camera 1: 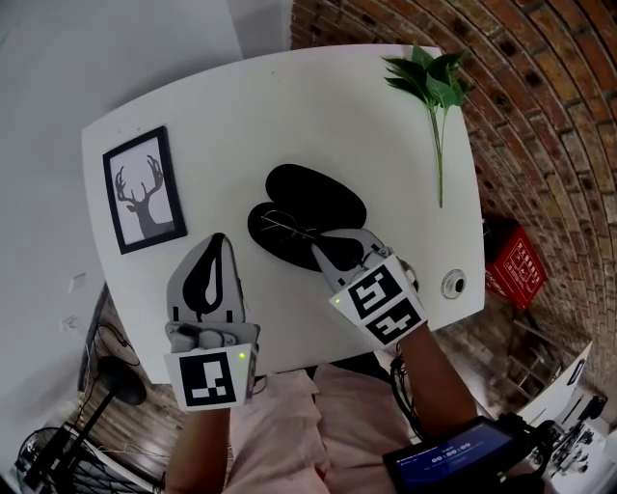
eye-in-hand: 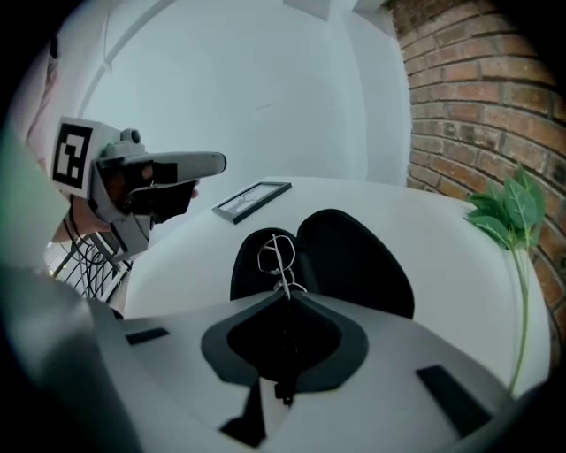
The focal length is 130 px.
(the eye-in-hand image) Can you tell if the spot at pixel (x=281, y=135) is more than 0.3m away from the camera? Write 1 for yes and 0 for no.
1
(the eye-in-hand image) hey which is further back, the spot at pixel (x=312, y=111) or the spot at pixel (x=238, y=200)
The spot at pixel (x=312, y=111)
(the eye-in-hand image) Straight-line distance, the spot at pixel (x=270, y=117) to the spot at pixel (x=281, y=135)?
0.101m
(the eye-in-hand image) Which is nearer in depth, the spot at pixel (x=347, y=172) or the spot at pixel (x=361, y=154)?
The spot at pixel (x=361, y=154)
